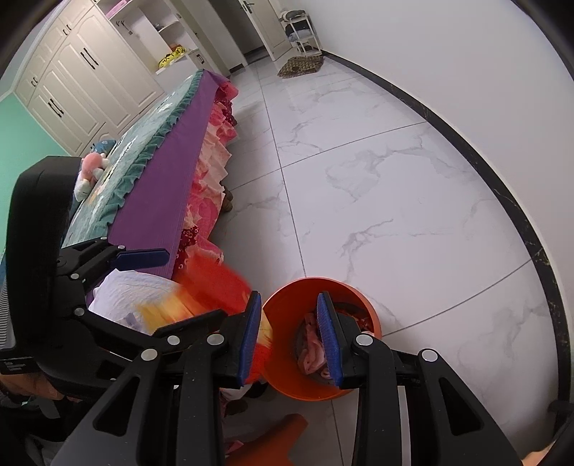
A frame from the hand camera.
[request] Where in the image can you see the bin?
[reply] [287, 304]
